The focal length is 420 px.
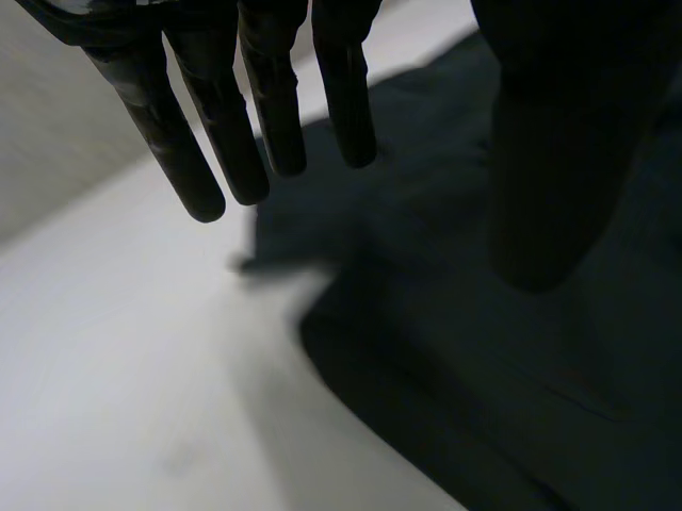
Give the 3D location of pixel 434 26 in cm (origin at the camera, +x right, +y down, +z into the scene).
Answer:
(14.1, -35.7, 63.5)

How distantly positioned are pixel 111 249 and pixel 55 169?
0.766ft

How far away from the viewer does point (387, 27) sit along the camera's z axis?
0.71 m

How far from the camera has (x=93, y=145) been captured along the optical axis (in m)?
0.63

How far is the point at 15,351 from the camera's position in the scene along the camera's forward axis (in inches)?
16.18

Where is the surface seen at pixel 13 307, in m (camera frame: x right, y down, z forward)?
(-0.379, 0.056, 0.478)

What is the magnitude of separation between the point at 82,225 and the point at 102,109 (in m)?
0.18

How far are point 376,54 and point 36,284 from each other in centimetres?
56.0

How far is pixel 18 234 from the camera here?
2.052ft

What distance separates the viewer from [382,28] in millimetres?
716

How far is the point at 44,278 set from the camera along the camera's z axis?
0.50 m

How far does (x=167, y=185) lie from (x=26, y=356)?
26.2cm

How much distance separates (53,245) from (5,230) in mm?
126

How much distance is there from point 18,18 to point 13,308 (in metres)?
0.37

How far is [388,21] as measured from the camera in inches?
28.63

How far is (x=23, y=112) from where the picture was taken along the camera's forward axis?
0.57 m

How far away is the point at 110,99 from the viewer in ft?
2.03

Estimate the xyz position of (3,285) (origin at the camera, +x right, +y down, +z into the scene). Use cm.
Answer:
(-43.0, 3.4, 52.6)
